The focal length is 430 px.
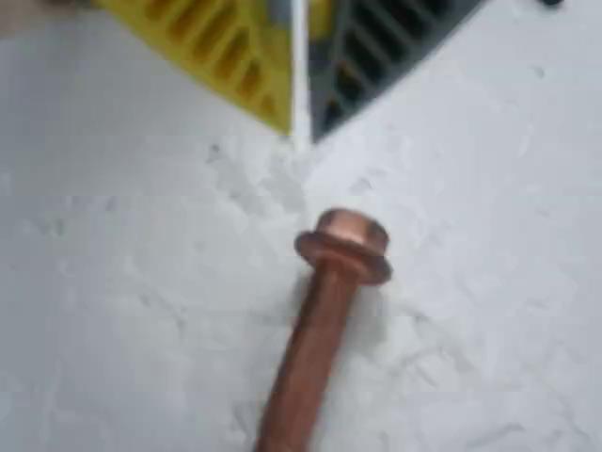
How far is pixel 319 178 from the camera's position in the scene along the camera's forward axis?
18.3 centimetres

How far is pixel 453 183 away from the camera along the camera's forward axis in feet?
0.602

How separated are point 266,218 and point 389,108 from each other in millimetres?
70

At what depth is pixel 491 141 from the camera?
0.176m

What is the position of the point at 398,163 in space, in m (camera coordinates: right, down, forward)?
(0.045, -0.024, 0.180)

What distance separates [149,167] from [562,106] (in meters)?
0.171

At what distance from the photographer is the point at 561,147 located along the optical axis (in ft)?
0.584

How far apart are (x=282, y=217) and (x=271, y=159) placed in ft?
0.089

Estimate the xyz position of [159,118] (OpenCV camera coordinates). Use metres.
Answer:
(-0.054, -0.042, 0.177)

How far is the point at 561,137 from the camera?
17.6cm

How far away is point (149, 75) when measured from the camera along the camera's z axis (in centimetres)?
17.2

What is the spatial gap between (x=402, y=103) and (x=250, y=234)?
8.5 centimetres

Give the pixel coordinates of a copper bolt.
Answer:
(324, 321)

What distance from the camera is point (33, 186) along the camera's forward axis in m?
0.191

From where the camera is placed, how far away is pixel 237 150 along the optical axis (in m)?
0.179
